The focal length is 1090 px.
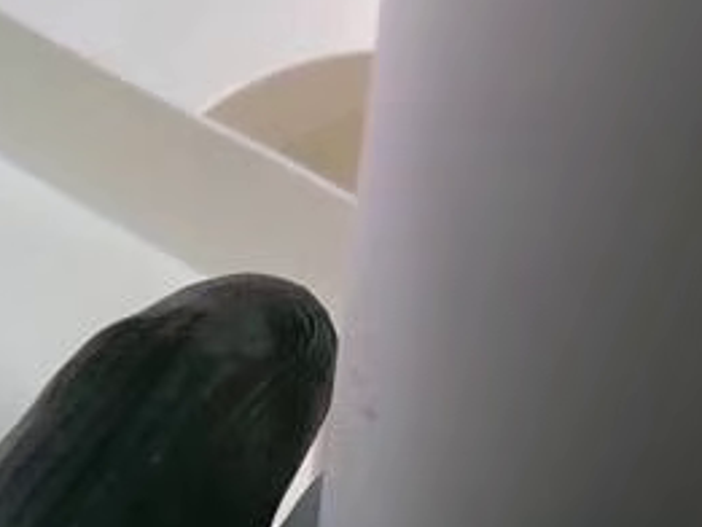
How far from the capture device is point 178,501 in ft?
0.222

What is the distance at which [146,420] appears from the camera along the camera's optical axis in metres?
0.069

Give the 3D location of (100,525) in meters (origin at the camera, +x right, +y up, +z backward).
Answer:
(-0.013, -0.014, -0.064)

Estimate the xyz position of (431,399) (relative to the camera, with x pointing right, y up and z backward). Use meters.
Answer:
(0.005, -0.007, -0.060)

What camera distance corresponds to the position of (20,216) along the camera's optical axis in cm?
16.0

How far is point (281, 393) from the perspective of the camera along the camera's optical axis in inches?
3.02

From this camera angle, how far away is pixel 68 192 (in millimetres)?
167

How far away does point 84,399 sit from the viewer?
0.071m

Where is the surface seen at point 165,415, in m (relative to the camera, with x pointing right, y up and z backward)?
(-0.011, -0.009, -0.070)

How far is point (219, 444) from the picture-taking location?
0.071 metres

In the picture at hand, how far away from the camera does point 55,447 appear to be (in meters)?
0.068

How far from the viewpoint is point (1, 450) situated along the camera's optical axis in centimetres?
7.0
